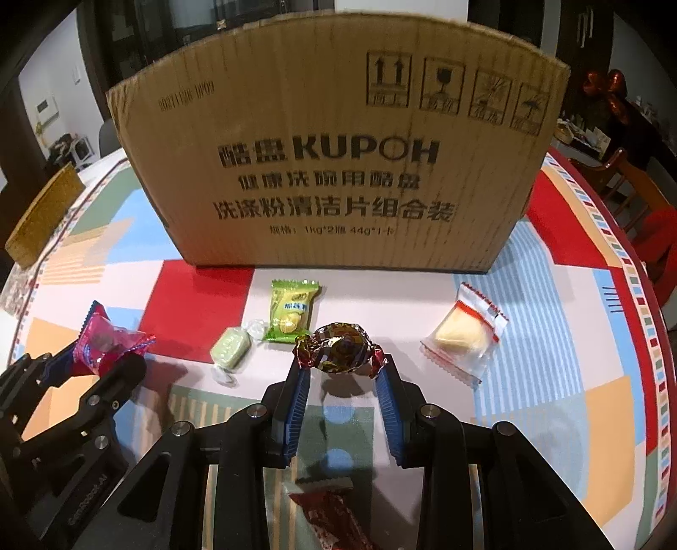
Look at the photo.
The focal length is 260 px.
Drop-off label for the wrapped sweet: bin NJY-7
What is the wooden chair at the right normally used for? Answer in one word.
Sitting
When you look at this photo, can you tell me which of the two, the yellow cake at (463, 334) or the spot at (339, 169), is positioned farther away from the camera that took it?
The yellow cake
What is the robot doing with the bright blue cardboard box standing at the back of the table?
The cardboard box is brown, not blue, and the robot isn't holding it.
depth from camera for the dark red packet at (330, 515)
0.087 m
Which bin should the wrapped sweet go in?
The wrapped sweet should go in bin NJY-7.
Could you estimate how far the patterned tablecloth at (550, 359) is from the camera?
0.134 m
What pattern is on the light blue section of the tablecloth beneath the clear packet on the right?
Thin white stripes
